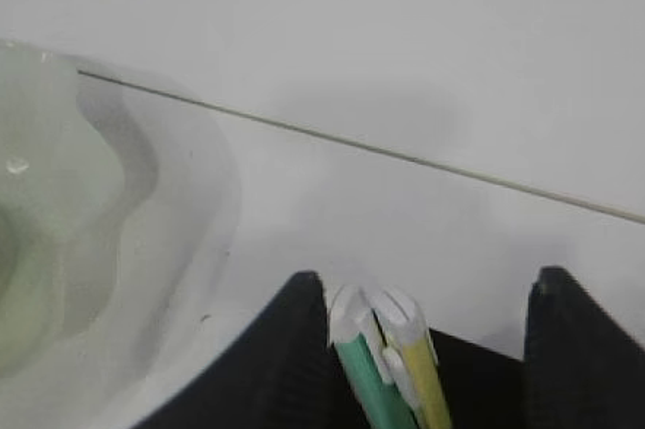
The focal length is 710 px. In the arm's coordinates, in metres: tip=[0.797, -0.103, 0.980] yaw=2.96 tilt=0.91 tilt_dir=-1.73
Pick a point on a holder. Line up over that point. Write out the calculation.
Holder: at (491, 415)
Going straight down, the gripper lands at: (426, 387)
Error right in the image: about 0.020 m
Error up in the image: about -0.007 m
Image right, in the arm's axes = (cos(yaw), sin(yaw)) = (cos(2.96), sin(2.96)) = (-0.984, 0.181)
Image up, in the arm's axes = (-sin(yaw), cos(yaw)) = (-0.181, -0.984)
Move = error right * image right + error up * image up = 0.020 * (-0.984, 0.181) + (-0.007) * (-0.181, -0.984) = (-0.018, 0.011) m
Target = tip + move = (0.797, -0.103) + (-0.018, 0.011) = (0.779, -0.092) m
Distance to move = sqrt((-0.018)^2 + 0.011^2) = 0.021 m
Already lined up (within 0.02 m)? 0.021 >= 0.02, so no
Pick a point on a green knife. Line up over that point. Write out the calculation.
Green knife: at (377, 402)
Going straight down, the gripper lands at: (426, 387)
Error right in the image: about -0.015 m
Error up in the image: about -0.003 m
Image right, in the arm's axes = (cos(yaw), sin(yaw)) = (cos(2.96), sin(2.96)) = (-0.984, 0.181)
Image up, in the arm's axes = (-sin(yaw), cos(yaw)) = (-0.181, -0.984)
Move = error right * image right + error up * image up = -0.015 * (-0.984, 0.181) + (-0.003) * (-0.181, -0.984) = (0.015, 0.000) m
Target = tip + move = (0.797, -0.103) + (0.015, 0.000) = (0.812, -0.103) m
Distance to move = sqrt(0.015^2 + 0.000^2) = 0.015 m
Already lined up (within 0.02 m)? 0.015 < 0.02, so yes
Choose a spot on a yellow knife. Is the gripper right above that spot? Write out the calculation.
Yellow knife: at (429, 402)
Going straight down, the gripper lands at: (426, 387)
Error right in the image: about 0.001 m
Error up in the image: about -0.003 m
Image right, in the arm's axes = (cos(yaw), sin(yaw)) = (cos(2.96), sin(2.96)) = (-0.984, 0.181)
Image up, in the arm's axes = (-sin(yaw), cos(yaw)) = (-0.181, -0.984)
Move = error right * image right + error up * image up = 0.001 * (-0.984, 0.181) + (-0.003) * (-0.181, -0.984) = (0.000, 0.003) m
Target = tip + move = (0.797, -0.103) + (0.000, 0.003) = (0.797, -0.100) m
Distance to move = sqrt(0.000^2 + 0.003^2) = 0.003 m
Lined up (within 0.02 m)? 0.003 < 0.02, so yes
